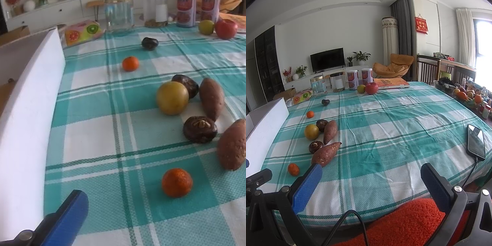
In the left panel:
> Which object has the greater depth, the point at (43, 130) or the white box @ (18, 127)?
The point at (43, 130)
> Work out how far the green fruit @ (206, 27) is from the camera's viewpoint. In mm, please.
Approx. 520 millimetres
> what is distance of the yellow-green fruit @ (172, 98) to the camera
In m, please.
Approx. 0.273 metres
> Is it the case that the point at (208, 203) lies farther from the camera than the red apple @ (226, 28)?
No
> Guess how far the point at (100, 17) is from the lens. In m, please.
Approx. 2.588 metres
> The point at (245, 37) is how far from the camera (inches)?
Approx. 20.3 inches
